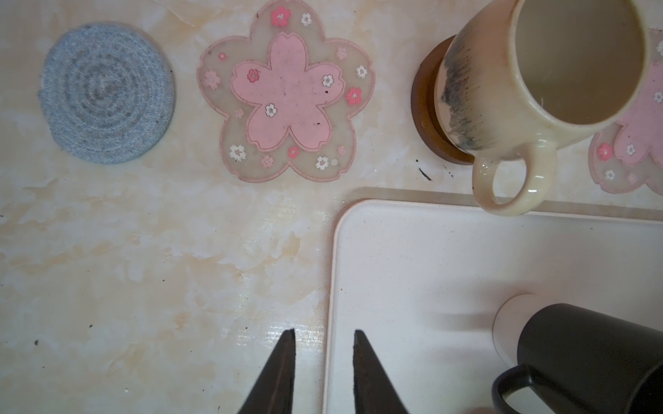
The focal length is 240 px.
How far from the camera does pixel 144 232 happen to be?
204 millimetres

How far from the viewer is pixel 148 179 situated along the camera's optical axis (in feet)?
0.669

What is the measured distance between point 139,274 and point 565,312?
0.347 m

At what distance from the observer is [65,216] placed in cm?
19.8

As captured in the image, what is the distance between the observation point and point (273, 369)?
7.2 centimetres

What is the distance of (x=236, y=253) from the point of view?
213 mm

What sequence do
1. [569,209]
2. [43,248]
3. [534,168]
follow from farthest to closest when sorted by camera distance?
[569,209]
[43,248]
[534,168]

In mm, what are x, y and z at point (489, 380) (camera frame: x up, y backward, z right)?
(-154, -237, 150)

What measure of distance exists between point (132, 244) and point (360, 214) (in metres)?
0.200

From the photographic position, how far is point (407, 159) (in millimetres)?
227

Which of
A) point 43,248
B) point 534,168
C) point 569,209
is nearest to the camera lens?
point 534,168

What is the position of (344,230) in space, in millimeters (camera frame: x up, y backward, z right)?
(-19, -219, 12)

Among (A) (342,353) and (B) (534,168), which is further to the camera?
(A) (342,353)

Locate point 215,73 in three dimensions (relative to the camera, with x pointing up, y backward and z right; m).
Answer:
(0.109, -0.207, -0.101)

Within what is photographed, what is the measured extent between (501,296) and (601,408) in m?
0.096

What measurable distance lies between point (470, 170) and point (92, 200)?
0.338 meters

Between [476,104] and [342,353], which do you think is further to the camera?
[342,353]

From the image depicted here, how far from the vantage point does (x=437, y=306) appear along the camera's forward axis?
23.0cm

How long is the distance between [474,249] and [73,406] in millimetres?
376

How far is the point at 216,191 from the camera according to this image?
0.688ft

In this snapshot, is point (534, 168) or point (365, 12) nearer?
point (534, 168)

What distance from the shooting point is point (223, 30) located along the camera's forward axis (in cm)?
20.8

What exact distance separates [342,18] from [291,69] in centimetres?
6.5
